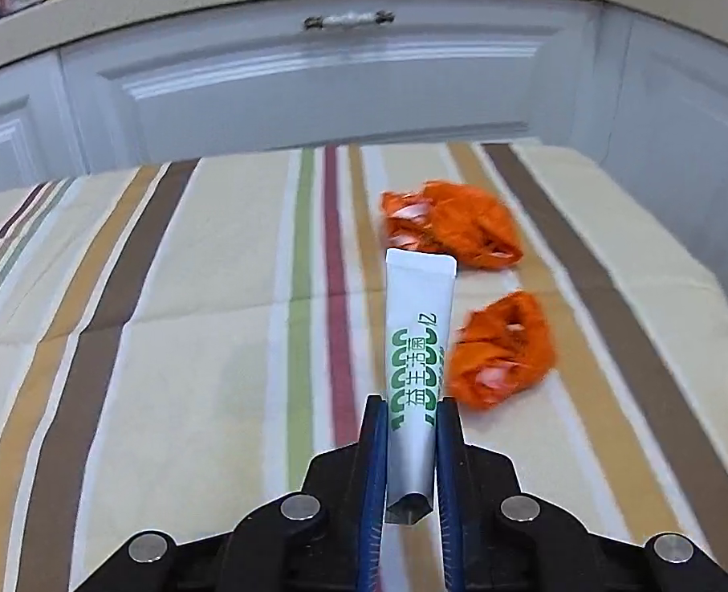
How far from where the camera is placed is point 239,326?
10.15 inches

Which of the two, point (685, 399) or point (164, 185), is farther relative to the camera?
point (164, 185)

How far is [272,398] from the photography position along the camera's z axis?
221mm

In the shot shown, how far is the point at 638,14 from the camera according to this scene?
56.3cm

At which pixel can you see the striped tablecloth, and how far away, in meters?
(91, 336), 0.256 meters

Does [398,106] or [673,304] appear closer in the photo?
[673,304]

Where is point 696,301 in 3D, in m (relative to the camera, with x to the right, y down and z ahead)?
(0.201, 0.004, 0.253)

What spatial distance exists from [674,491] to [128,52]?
0.69 m

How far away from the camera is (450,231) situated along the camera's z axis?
0.866 ft

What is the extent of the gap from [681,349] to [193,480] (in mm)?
249

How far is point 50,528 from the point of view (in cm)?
16.6

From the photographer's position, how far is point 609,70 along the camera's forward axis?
0.67 metres

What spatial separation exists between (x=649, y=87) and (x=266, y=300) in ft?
2.12

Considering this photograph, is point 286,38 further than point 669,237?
Yes

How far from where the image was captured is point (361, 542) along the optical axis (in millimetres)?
72

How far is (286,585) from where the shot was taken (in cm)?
6.2

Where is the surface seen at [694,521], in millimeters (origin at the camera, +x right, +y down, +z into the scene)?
(133, 94, 154)

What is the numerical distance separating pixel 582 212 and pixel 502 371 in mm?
196
